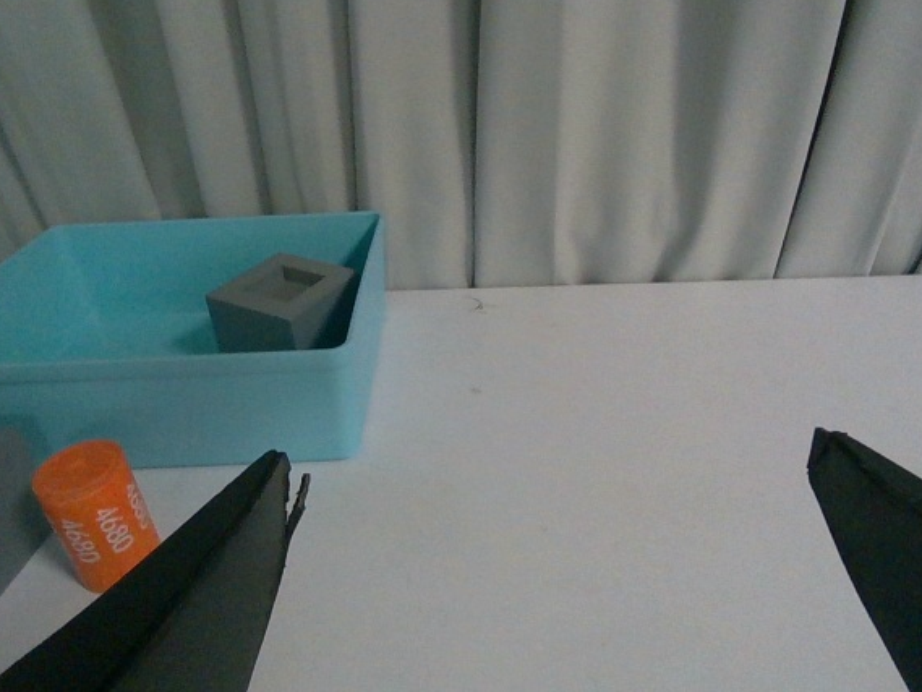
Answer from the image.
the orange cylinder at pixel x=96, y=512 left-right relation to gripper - Left
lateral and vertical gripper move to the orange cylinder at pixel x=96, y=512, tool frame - Left: 21.6 centimeters and down: 20.2 centimeters
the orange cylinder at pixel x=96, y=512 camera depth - 35.1 centimeters
